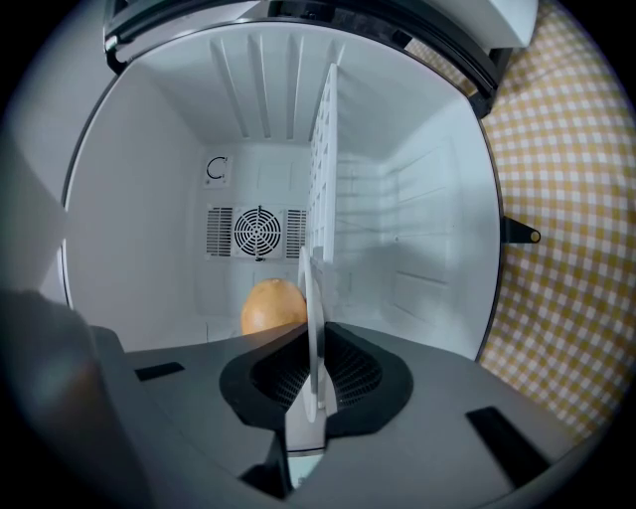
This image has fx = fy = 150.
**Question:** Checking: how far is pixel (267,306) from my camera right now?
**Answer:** ~11.4 cm.

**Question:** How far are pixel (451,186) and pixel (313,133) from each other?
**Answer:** ~22.5 cm.

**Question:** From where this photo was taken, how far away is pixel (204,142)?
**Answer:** ~20.0 cm.

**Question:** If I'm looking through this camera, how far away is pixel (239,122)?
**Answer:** ~17.9 cm.

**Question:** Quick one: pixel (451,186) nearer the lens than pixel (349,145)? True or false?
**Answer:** True.

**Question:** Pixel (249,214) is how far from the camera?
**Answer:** ~24.6 cm.

